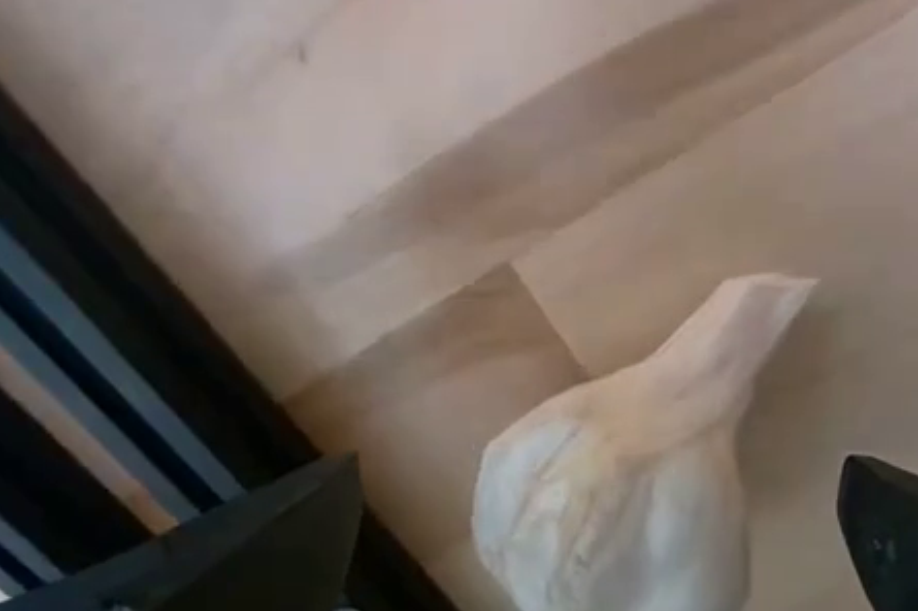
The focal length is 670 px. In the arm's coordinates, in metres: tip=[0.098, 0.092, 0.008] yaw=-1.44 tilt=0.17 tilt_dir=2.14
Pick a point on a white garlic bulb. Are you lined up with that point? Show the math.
White garlic bulb: pixel (624, 515)
Going straight down, the gripper lands at: (608, 482)
Gap right in the image ≈ 0.004 m
Gap up in the image ≈ 0.005 m, after correcting for the viewing angle (in raw pixels, the point is below the landing spot)
Image right, in the arm's axes = (cos(yaw), sin(yaw)) = (cos(-1.44), sin(-1.44)) = (0.130, -0.991)
Image up, in the arm's axes = (-sin(yaw), cos(yaw)) = (0.991, 0.130)
Move = gap right · image right + gap up · image up = 0.004 · (0.130, -0.991) + 0.005 · (0.991, 0.130) = (0.005, -0.003) m
Target = tip + move = (0.098, 0.092) + (0.005, -0.003) = (0.103, 0.089) m
Length of the move = √(0.005² + (-0.003)²) = 0.006 m
Lined up (within 0.02 m)? 0.006 < 0.02, so yes
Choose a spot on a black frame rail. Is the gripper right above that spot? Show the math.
Black frame rail: pixel (64, 339)
Going straight down, the gripper lands at: (608, 482)
Gap right in the image ≈ -0.101 m
Gap up in the image ≈ 0.017 m
Image right, in the arm's axes = (cos(yaw), sin(yaw)) = (cos(-1.44), sin(-1.44)) = (0.130, -0.991)
Image up, in the arm's axes = (-sin(yaw), cos(yaw)) = (0.991, 0.130)
Move = gap right · image right + gap up · image up = -0.101 · (0.130, -0.991) + 0.017 · (0.991, 0.130) = (0.004, 0.102) m
Target = tip + move = (0.098, 0.092) + (0.004, 0.102) = (0.102, 0.194) m
Length of the move = √(0.004² + 0.102²) = 0.102 m
Lined up (within 0.02 m)? 0.102 ≥ 0.02, so no
